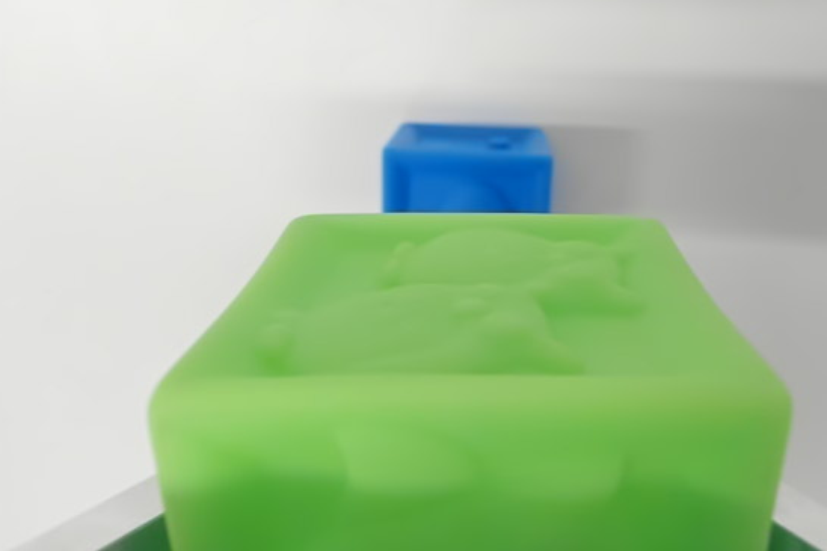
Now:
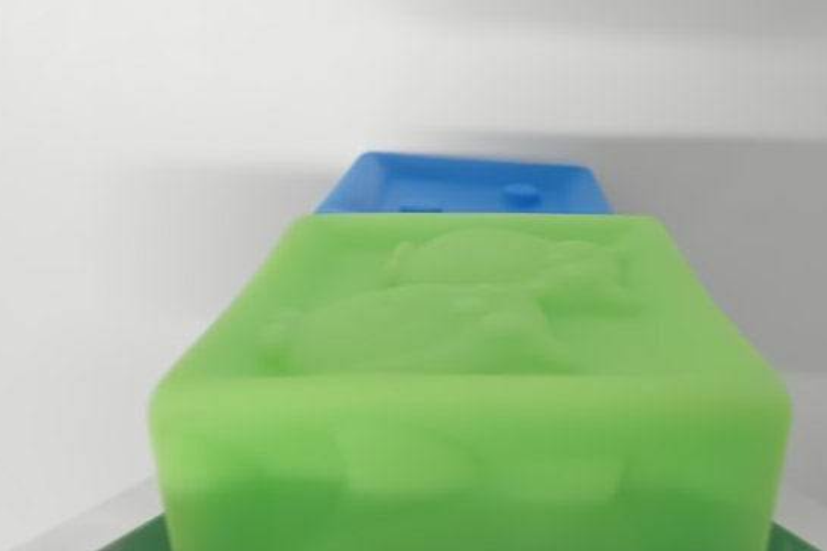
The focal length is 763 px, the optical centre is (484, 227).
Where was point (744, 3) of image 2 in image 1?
[630, 25]
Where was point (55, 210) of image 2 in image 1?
[215, 164]
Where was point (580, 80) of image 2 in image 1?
[534, 75]
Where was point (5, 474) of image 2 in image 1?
[177, 338]
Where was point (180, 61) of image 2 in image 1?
[292, 70]
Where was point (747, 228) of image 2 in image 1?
[642, 164]
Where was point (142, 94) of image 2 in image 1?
[269, 91]
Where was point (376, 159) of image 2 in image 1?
[411, 126]
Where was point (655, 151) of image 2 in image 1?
[582, 117]
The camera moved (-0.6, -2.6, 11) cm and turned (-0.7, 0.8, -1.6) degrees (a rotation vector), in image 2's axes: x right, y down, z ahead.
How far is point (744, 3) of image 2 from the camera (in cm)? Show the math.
In image 1: (630, 25)
Lens distortion: small
With the camera's turn undone = (630, 25) rotated by (0.7, -0.8, 1.6) degrees = (625, 20)
Parallax in x = 625 - 744 = -119 px
Pixels from centre = 625 - 484 = 141 px
Depth = (focal length * move right - pixels from centre * move ahead) / parallax = (763 * (-0.6) - 141 * 11) / (-119) = (-457.8 - 1551) / (-119) = -2008.8 / (-119) = 16.9 cm
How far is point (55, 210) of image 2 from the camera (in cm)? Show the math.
In image 1: (215, 164)
Lens distortion: small
With the camera's turn undone = (215, 164) rotated by (0.7, -0.8, 1.6) degrees = (205, 147)
Parallax in x = 205 - 55 = 150 px
Pixels from centre = 205 - 484 = -279 px
Depth = (focal length * move right - pixels from centre * move ahead) / parallax = (763 * (-0.6) - (-279) * 11) / 150 = (-457.8 - (-3069)) / 150 = 2611.2 / 150 = 17.4 cm
